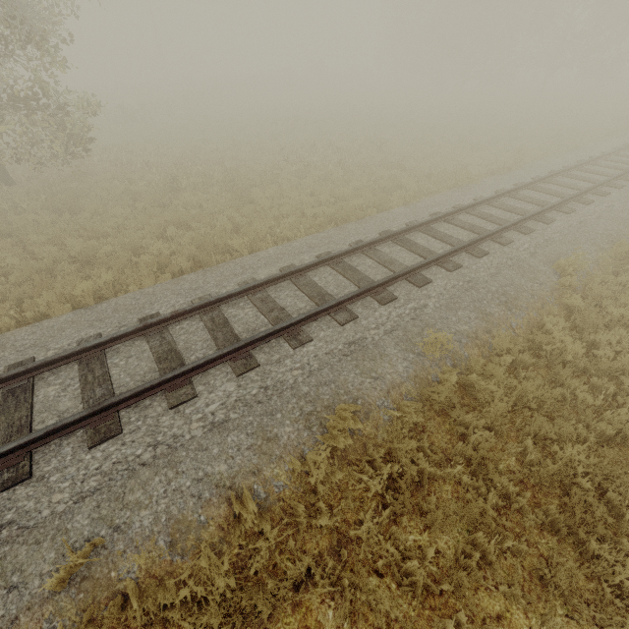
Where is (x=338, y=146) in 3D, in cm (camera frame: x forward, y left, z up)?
(1869, -143, 996)

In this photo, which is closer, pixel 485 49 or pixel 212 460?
pixel 212 460

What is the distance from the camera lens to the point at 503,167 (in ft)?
44.9

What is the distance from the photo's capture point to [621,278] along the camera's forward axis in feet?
25.1

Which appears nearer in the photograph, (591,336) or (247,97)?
(591,336)

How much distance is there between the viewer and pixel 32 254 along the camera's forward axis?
32.4 ft

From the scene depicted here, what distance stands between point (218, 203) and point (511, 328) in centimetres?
1025

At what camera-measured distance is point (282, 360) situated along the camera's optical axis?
5449mm

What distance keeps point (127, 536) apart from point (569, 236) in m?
11.8

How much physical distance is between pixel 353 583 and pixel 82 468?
3691 mm

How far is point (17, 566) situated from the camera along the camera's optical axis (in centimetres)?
346

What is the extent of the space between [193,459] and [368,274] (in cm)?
519

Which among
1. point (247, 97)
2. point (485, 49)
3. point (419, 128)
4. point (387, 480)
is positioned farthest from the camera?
point (247, 97)

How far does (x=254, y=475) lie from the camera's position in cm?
419

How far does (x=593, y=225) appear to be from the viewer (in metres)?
9.45

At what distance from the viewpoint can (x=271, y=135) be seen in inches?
800

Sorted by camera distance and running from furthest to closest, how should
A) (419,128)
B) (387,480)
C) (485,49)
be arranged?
(485,49), (419,128), (387,480)

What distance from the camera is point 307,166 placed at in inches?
575

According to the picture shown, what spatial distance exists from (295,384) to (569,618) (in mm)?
4180

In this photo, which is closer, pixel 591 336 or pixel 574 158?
pixel 591 336

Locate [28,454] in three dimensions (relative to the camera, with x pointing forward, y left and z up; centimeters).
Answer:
(421, 382, -188)
